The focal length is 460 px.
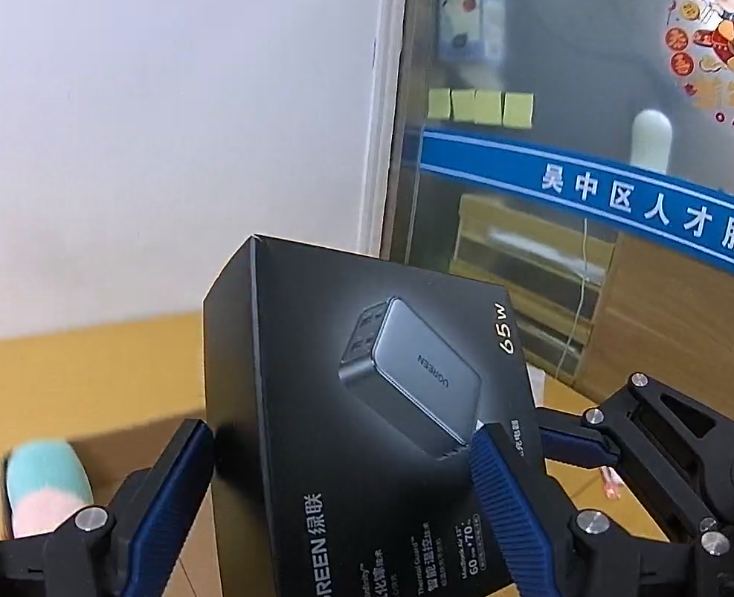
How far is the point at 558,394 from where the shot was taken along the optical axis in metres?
0.838

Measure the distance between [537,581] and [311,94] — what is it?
1049mm

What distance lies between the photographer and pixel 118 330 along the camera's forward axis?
857 mm

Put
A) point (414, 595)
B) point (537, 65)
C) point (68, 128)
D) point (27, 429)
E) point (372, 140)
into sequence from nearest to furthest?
1. point (414, 595)
2. point (27, 429)
3. point (68, 128)
4. point (537, 65)
5. point (372, 140)

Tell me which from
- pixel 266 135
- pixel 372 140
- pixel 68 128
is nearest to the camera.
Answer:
pixel 68 128

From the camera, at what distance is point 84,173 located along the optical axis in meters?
0.750

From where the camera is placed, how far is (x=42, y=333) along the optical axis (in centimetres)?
79.0

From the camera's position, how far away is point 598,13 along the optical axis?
0.673 m

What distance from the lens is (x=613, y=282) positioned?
776mm

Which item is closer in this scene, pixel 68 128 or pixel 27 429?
pixel 27 429

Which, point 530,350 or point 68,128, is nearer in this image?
point 68,128

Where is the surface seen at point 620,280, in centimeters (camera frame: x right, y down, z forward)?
(47.6, -3.5, 76.4)

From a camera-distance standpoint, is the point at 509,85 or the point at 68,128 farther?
the point at 509,85

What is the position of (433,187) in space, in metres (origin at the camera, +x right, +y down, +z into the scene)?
(0.172, -0.280, 1.133)

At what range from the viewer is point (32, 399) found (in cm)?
59.5

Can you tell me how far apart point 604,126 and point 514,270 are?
0.376m

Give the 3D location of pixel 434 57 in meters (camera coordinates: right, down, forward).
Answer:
(0.179, -0.614, 1.046)

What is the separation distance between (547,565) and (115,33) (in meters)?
0.975

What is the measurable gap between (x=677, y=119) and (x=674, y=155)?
65 mm

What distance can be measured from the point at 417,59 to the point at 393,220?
1.431 feet

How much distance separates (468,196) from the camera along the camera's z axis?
1.050 metres

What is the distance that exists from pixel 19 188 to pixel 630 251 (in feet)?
3.807

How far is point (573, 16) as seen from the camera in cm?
72.0
